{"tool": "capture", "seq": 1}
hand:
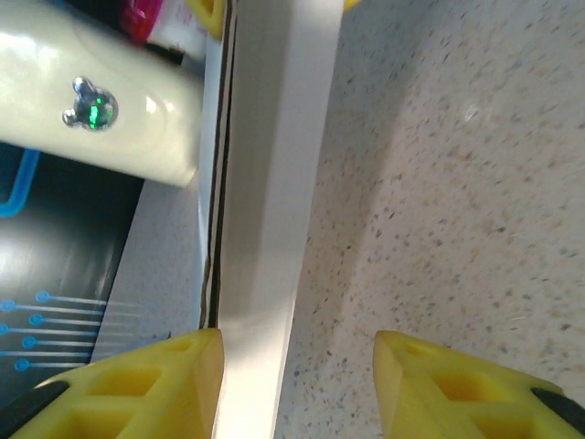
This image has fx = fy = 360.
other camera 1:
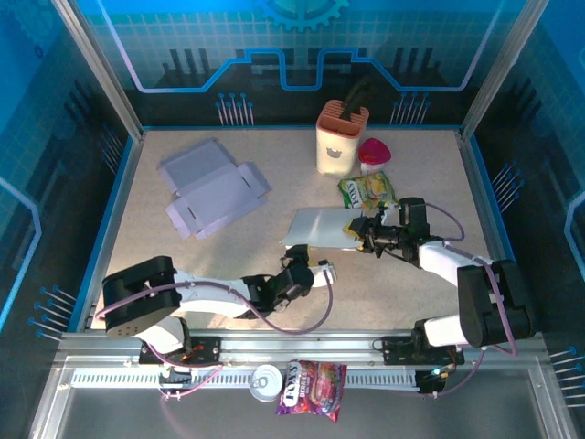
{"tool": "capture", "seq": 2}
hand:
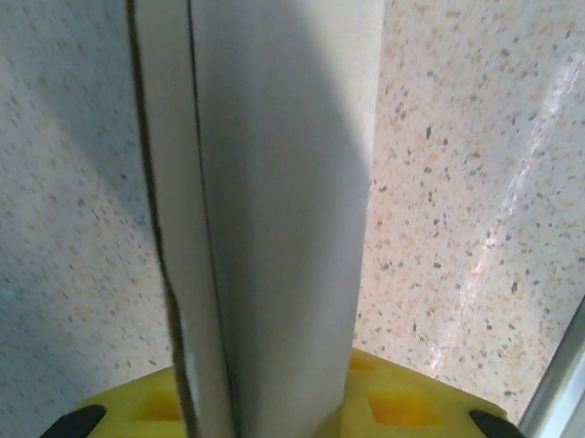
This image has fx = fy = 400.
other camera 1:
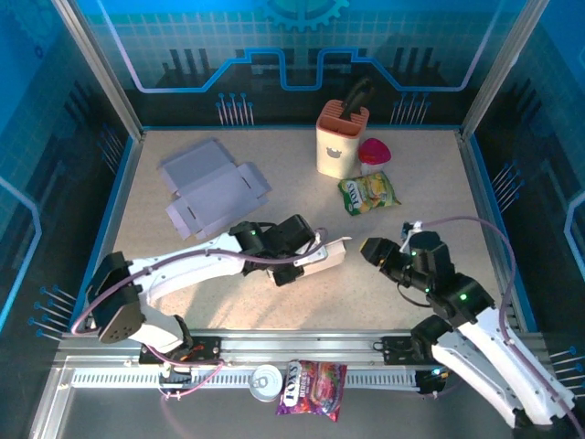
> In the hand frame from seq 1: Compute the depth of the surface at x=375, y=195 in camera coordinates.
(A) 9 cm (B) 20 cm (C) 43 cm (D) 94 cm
(B) 20 cm
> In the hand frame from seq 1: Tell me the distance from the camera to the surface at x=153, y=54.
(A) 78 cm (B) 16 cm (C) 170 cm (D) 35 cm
(D) 35 cm
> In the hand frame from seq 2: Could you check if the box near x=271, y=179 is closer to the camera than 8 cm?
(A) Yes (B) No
(A) Yes
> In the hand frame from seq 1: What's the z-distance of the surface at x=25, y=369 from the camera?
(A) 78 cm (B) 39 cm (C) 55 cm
(C) 55 cm
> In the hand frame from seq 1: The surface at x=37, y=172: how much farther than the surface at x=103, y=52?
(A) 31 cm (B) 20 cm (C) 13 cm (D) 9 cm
(B) 20 cm
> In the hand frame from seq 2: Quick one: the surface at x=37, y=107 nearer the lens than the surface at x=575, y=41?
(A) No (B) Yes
(A) No
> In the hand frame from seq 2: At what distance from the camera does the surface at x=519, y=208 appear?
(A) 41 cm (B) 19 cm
(B) 19 cm
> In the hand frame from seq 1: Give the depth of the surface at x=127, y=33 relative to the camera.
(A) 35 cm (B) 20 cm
(A) 35 cm
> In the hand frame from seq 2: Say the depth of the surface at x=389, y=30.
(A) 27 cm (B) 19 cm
(B) 19 cm
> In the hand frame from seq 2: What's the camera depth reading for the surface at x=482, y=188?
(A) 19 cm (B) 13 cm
(A) 19 cm
